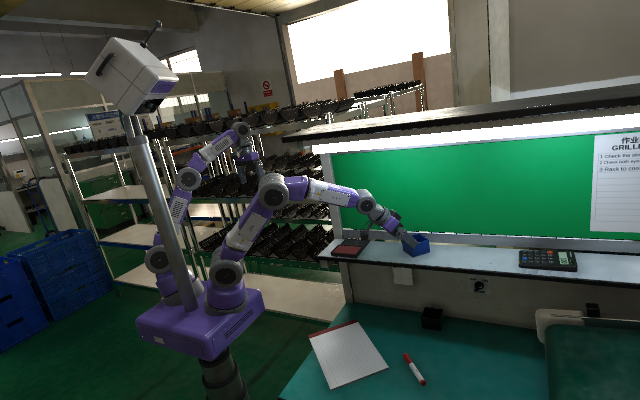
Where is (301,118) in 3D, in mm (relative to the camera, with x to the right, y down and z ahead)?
(-107, -471, 2029)

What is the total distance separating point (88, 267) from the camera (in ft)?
12.028

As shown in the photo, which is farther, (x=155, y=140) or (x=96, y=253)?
(x=96, y=253)

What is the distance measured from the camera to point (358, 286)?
5.092 feet

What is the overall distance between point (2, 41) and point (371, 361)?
1137.7cm

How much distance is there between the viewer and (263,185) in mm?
1055

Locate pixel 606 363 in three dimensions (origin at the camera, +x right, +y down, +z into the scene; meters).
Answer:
(0.722, 0.412, 0.885)

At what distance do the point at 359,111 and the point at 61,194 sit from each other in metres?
6.079

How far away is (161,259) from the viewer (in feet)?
4.360

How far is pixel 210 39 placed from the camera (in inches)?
349.26

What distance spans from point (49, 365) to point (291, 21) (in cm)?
732.1

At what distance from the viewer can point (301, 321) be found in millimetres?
2483

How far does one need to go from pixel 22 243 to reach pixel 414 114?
794.9 centimetres

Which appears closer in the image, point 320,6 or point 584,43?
point 584,43

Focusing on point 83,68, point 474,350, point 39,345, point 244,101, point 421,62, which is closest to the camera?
point 474,350

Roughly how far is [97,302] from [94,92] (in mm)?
4319

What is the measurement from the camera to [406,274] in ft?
4.586

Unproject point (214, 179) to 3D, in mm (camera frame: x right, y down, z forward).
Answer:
(-872, -169, 2903)

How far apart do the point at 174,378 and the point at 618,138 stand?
2.690 metres

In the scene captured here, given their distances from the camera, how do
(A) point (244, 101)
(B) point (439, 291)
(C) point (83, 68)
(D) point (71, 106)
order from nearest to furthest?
(B) point (439, 291), (D) point (71, 106), (A) point (244, 101), (C) point (83, 68)

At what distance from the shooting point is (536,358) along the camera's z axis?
112.4 centimetres

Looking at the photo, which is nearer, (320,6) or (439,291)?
(439,291)

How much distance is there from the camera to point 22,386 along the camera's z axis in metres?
2.593
